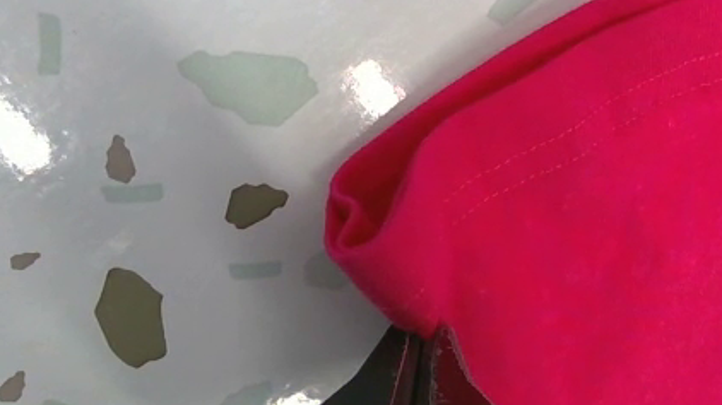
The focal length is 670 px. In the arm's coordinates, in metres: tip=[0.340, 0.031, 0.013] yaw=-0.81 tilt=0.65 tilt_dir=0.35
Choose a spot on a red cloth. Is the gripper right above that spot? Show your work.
Red cloth: at (693, 223)
Where the gripper would land: (420, 334)
Offset right in the image ~ 0.069 m
Offset up in the image ~ 0.021 m
Image right, in the arm's axes = (cos(yaw), sin(yaw)) = (cos(-0.81), sin(-0.81)) = (0.689, -0.724)
Image up, in the arm's axes = (-sin(yaw), cos(yaw)) = (0.724, 0.689)
Move = offset right * image right + offset up * image up = 0.069 * (0.689, -0.724) + 0.021 * (0.724, 0.689) = (0.063, -0.035) m
Target = tip + move = (0.340, 0.031) + (0.063, -0.035) = (0.403, -0.004) m
Distance to move = sqrt(0.063**2 + (-0.035)**2) = 0.072 m
Lined up (within 0.02 m)? 0.072 >= 0.02, so no
